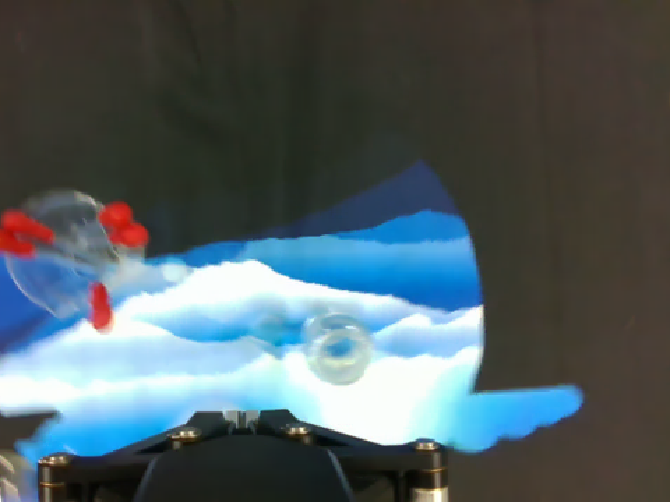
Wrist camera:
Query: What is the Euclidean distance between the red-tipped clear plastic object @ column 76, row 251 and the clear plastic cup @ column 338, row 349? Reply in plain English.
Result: About 186 mm apart.
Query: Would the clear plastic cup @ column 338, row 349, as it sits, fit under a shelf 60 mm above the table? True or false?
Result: true
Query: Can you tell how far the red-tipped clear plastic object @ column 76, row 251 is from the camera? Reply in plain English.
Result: It's roughly 411 mm from the lens.
